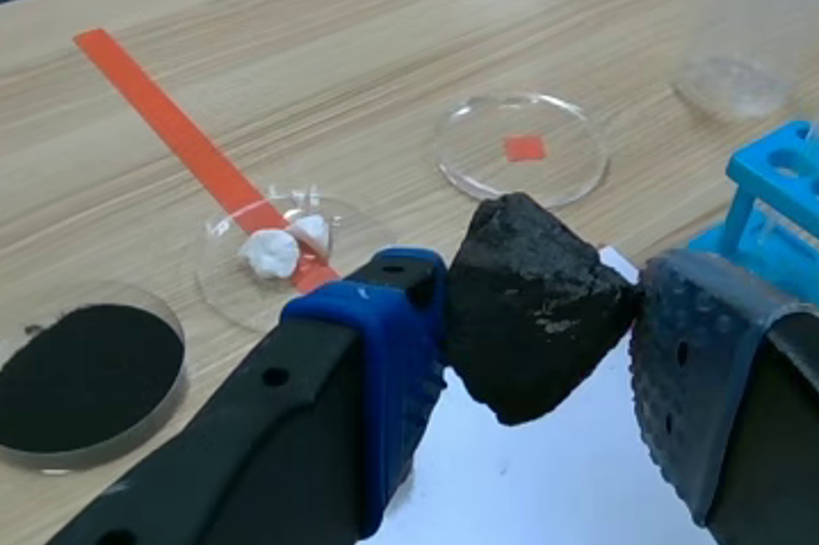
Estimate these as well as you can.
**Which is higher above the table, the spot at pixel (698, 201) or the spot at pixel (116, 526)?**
spot at pixel (116, 526)

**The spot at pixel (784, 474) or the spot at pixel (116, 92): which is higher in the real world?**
spot at pixel (784, 474)

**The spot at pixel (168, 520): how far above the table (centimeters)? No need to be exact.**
22

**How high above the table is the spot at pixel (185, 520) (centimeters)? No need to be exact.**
22

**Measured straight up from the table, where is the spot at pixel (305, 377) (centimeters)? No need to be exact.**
21

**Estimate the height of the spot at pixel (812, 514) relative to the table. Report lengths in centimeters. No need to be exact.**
21

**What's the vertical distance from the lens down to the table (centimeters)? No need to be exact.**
30

